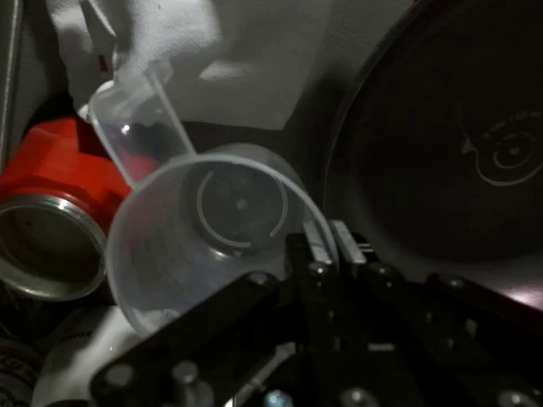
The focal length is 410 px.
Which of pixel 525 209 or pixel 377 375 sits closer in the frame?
pixel 377 375

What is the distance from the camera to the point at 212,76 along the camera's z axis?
0.810ft

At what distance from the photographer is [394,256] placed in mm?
367

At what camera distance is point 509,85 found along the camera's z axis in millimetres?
296

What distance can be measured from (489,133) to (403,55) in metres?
0.108

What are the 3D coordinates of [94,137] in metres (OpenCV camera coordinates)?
(-0.110, -0.041, 0.252)

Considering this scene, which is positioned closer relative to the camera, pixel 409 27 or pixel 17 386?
pixel 409 27

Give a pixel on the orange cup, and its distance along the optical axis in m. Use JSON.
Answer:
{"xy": [57, 155], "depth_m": 0.229}

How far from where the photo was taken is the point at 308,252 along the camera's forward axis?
150 mm

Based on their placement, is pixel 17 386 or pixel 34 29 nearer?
pixel 34 29

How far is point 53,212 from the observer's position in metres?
0.210

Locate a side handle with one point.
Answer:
(141, 124)

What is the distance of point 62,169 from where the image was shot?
0.726ft

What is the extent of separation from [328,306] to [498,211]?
0.994 ft

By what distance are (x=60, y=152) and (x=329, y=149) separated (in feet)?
0.520

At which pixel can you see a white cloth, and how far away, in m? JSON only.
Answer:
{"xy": [176, 33], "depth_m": 0.212}

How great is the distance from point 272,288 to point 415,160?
242 mm

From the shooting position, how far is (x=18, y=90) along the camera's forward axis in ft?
0.948

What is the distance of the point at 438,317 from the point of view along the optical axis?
101 millimetres

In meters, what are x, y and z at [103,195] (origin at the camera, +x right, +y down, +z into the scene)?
(-0.095, -0.005, 0.230)

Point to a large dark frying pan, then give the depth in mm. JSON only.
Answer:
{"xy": [425, 198], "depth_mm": 345}
